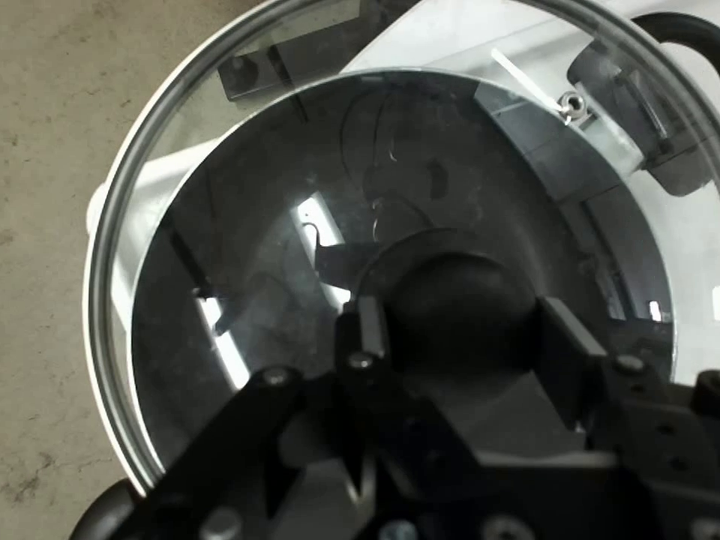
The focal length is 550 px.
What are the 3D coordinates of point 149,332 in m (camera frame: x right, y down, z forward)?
(-0.085, 0.025, 0.221)

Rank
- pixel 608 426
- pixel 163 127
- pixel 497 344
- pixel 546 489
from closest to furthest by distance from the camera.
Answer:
pixel 546 489 → pixel 608 426 → pixel 497 344 → pixel 163 127

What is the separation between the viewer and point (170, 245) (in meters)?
0.219

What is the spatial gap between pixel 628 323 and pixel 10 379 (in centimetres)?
121.2

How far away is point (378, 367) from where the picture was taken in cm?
12.4

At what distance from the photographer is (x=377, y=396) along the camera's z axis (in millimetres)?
110

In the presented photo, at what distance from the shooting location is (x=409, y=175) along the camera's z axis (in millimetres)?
219

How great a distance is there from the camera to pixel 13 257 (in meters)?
1.081

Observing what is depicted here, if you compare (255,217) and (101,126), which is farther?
(101,126)

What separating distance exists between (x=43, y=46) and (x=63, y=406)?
708mm

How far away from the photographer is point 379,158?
219 mm

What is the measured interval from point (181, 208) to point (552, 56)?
0.159m

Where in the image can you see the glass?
(400, 181)

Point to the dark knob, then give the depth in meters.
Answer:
(463,292), 0.162 meters

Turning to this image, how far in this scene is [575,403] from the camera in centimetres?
13.8

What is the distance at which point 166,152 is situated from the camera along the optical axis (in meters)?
0.219

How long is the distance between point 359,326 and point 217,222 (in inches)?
3.84

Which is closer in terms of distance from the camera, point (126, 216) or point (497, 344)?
point (497, 344)

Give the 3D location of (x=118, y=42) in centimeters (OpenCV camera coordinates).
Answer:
(-46.3, -43.7, 105.5)
